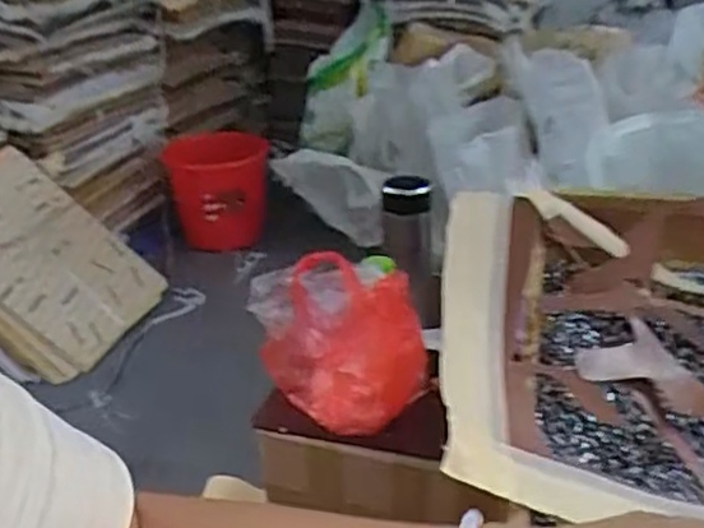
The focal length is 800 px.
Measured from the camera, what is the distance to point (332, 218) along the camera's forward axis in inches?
98.30

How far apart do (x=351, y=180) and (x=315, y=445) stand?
147.6 cm

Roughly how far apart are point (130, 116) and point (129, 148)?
0.095 meters

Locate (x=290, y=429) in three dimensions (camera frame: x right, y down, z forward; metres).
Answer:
(-0.070, 0.189, 0.914)

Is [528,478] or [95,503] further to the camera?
[528,478]

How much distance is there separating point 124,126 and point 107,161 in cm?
15.5

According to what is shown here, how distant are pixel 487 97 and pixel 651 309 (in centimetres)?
236.1

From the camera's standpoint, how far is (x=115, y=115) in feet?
7.604

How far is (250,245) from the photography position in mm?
2524

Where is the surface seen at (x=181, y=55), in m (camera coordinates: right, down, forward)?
(-0.528, -0.647, 2.493)

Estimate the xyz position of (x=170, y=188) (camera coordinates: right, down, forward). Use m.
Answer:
(-0.557, -0.233, 2.466)

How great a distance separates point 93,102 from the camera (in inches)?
90.46

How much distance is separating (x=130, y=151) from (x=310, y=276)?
1.695 meters

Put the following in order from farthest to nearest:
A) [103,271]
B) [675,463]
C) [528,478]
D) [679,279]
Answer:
[103,271]
[679,279]
[675,463]
[528,478]

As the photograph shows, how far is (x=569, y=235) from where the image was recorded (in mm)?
762

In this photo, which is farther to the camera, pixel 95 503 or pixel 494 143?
pixel 494 143

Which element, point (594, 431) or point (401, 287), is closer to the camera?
point (594, 431)

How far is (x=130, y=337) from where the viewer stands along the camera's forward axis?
84.76 inches

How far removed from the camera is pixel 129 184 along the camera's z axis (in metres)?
2.480

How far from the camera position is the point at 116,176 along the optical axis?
2.475m

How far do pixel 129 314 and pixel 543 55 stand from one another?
1.410 m

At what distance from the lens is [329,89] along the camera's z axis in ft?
9.120

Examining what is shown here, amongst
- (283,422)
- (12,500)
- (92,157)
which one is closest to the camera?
(12,500)
